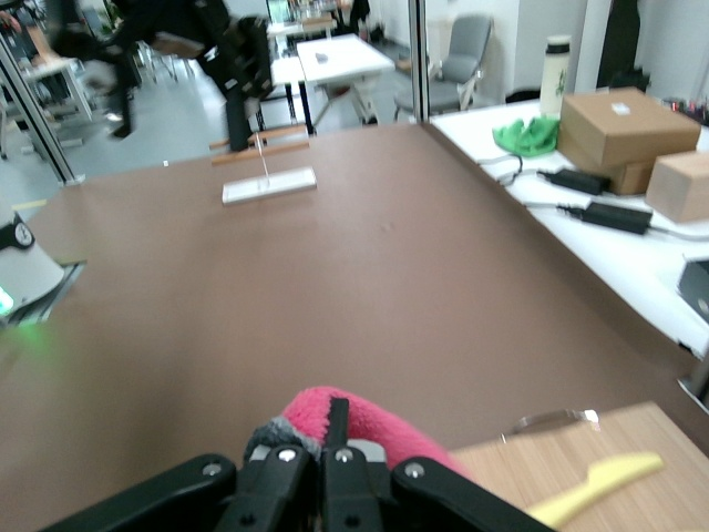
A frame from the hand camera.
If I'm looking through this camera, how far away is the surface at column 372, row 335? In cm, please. 61.8 centimeters
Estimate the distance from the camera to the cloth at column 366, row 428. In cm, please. 15.7 centimeters
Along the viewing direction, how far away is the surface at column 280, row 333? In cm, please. 64.6 centimeters
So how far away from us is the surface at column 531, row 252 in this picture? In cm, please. 73.9 centimeters
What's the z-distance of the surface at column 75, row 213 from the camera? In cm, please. 113.2 centimeters
